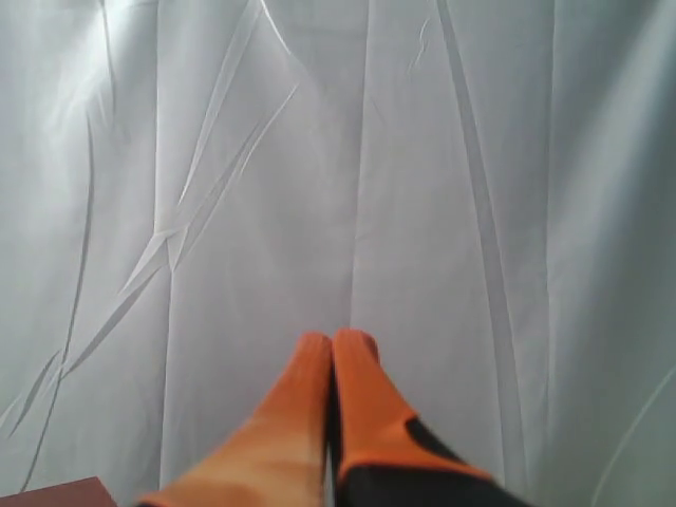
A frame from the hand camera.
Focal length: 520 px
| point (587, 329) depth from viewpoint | 70.2 cm |
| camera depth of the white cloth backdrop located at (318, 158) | 69.8 cm |
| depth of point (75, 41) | 69.6 cm |
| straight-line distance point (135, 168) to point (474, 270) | 47.7 cm |
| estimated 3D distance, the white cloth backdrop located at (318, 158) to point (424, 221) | 16.5 cm |
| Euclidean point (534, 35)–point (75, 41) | 60.6 cm |
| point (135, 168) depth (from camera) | 70.4 cm |
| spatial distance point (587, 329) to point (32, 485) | 78.6 cm |
